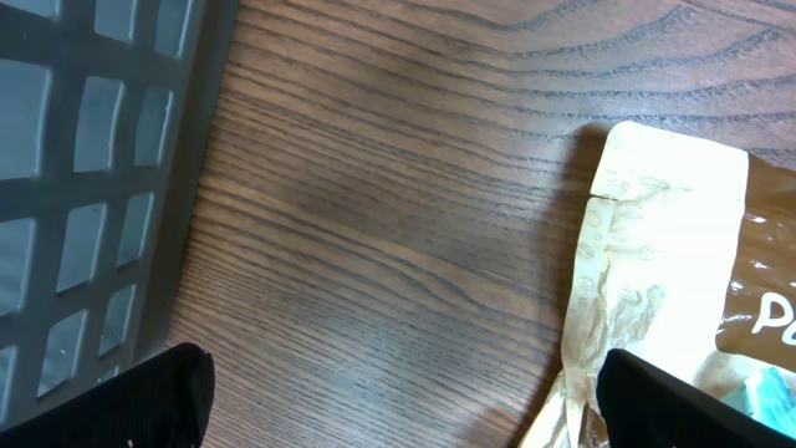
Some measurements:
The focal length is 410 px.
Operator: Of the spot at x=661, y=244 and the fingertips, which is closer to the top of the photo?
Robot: The spot at x=661, y=244 is closer to the top edge than the fingertips.
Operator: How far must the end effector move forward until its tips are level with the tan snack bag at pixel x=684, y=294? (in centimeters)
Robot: Something like 3.0 centimeters.
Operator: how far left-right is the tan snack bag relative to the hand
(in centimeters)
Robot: Approximately 8.8 centimeters right.
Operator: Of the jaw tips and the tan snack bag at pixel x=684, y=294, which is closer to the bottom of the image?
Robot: The jaw tips are nearer the bottom of the image than the tan snack bag at pixel x=684, y=294.
